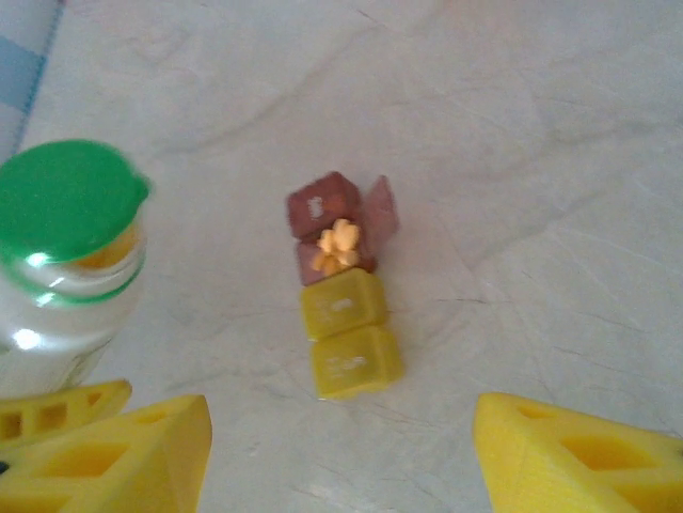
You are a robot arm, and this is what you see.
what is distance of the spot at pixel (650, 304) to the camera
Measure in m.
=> Roughly 0.162 m.
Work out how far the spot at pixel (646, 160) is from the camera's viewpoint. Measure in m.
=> Roughly 0.172 m.
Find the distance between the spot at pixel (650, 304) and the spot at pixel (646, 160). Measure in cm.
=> Roughly 5.9 cm.
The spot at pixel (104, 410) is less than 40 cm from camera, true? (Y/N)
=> Y.
